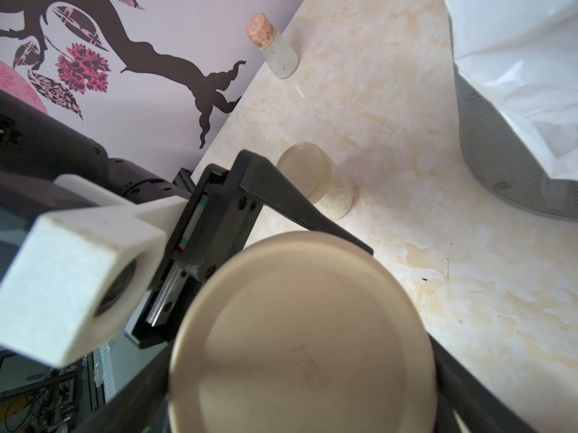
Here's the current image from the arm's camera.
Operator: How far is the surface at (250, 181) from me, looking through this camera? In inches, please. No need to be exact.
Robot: Around 5in.
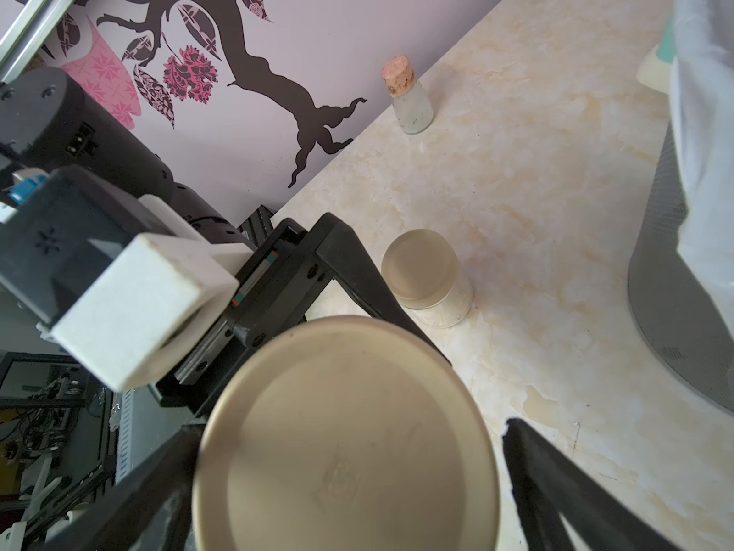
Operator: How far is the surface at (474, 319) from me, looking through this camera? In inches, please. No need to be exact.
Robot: Around 16in.
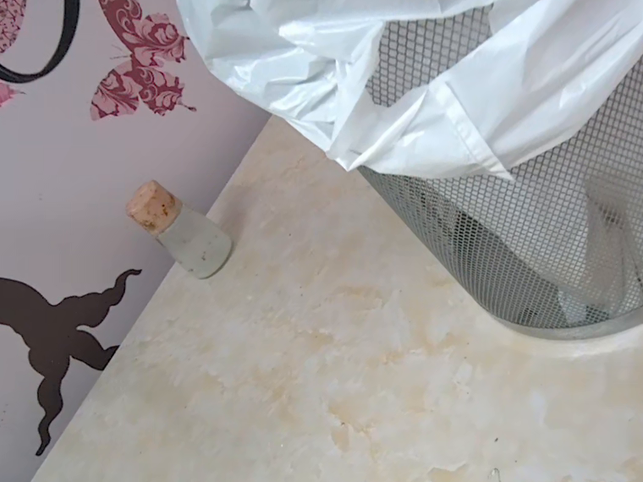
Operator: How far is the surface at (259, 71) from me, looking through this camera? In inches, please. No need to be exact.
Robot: Around 10in.
